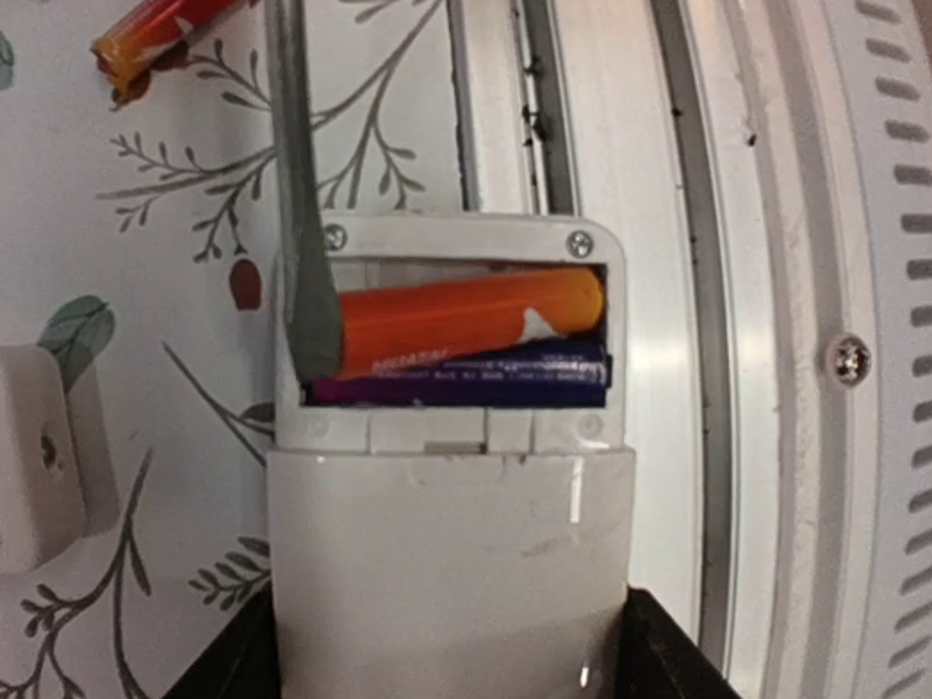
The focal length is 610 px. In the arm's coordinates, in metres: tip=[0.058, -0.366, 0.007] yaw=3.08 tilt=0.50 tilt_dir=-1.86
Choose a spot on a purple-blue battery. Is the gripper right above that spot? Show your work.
Purple-blue battery: pixel (549, 375)
Going straight down, the gripper lands at: (449, 622)
Gap right in the image ≈ 0.013 m
Gap up in the image ≈ 0.043 m
Image right, in the arm's axes = (cos(yaw), sin(yaw)) = (cos(3.08), sin(3.08)) = (-0.998, 0.062)
Image up, in the arm's axes = (-sin(yaw), cos(yaw)) = (-0.062, -0.998)
Move = gap right × image right + gap up × image up = 0.013 × (-0.998, 0.062) + 0.043 × (-0.062, -0.998) = (-0.016, -0.042) m
Target = tip + move = (0.058, -0.366) + (-0.016, -0.042) = (0.042, -0.408) m
Length of the move = √((-0.016)² + (-0.042)²) = 0.045 m
Lined up (within 0.02 m)? 0.045 ≥ 0.02, so no
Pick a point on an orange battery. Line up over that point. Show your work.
Orange battery: pixel (400, 327)
Going straight down, the gripper lands at: (449, 622)
Gap right in the image ≈ -0.008 m
Gap up in the image ≈ 0.050 m
Image right, in the arm's axes = (cos(yaw), sin(yaw)) = (cos(3.08), sin(3.08)) = (-0.998, 0.062)
Image up, in the arm's axes = (-sin(yaw), cos(yaw)) = (-0.062, -0.998)
Move = gap right × image right + gap up × image up = -0.008 × (-0.998, 0.062) + 0.050 × (-0.062, -0.998) = (0.005, -0.050) m
Target = tip + move = (0.058, -0.366) + (0.005, -0.050) = (0.063, -0.416) m
Length of the move = √(0.005² + (-0.050)²) = 0.050 m
Lined up before the move (within 0.02 m)? 0.050 ≥ 0.02, so no
